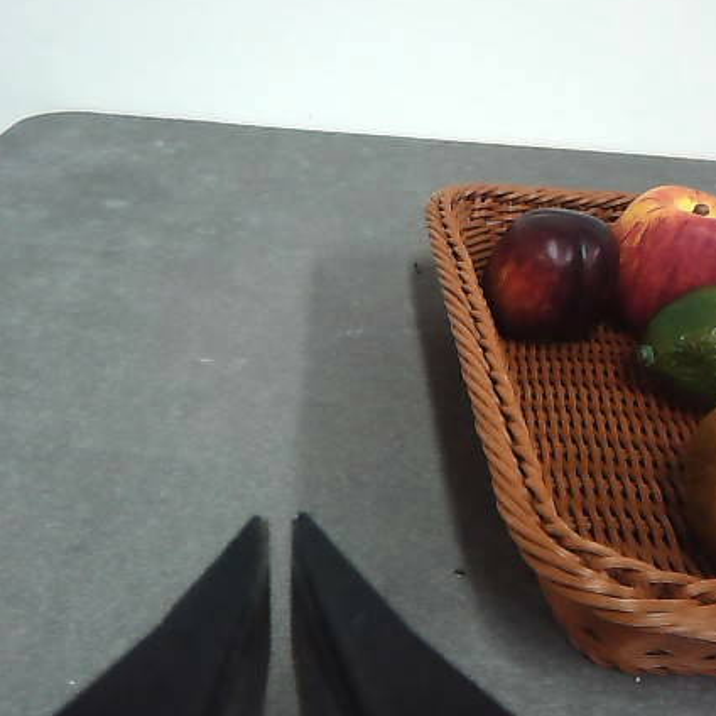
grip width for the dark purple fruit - 6.1 centimeters.
